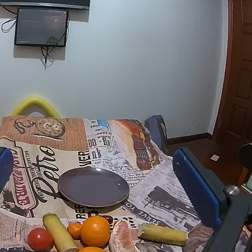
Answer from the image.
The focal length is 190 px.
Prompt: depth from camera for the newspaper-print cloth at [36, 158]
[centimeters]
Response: 60.2cm.

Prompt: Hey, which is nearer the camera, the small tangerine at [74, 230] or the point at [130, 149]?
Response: The small tangerine at [74, 230].

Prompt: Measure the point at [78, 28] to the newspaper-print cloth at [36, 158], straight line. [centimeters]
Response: 116.2cm.

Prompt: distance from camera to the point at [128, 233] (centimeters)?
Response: 35.3cm.

